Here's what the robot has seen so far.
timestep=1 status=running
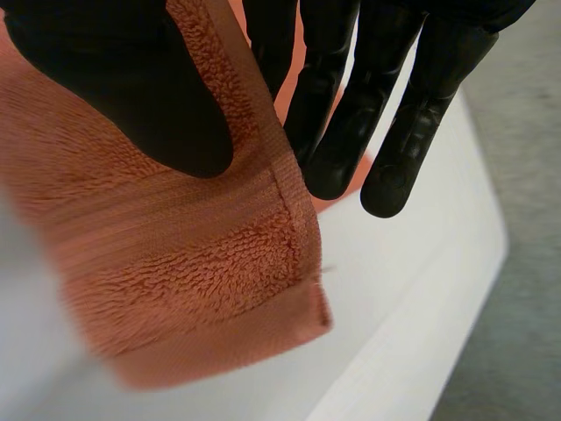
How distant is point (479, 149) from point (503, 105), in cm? 7.9 cm.
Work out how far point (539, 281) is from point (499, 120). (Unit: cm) 30.6 cm.
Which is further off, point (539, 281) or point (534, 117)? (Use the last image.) Point (539, 281).
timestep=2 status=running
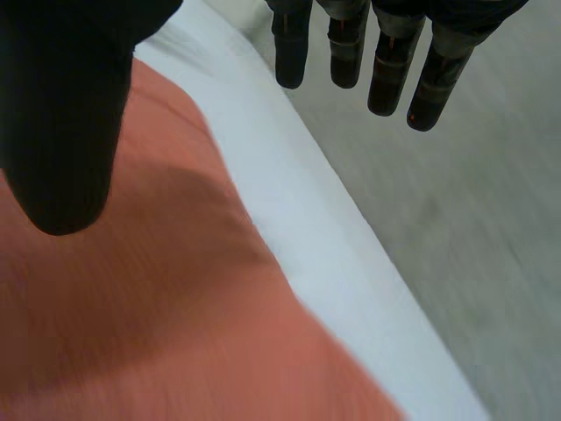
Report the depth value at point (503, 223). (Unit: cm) 52.8 cm.
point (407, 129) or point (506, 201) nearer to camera Point (506, 201).
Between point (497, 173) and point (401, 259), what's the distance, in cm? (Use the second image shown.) 20.4 cm.
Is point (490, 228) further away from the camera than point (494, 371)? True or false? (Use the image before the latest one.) False.
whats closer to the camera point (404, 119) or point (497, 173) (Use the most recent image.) Point (497, 173).
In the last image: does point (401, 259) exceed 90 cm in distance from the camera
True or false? False.
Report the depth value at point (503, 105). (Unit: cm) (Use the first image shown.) 56.6 cm.
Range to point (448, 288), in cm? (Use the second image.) 55.8 cm.
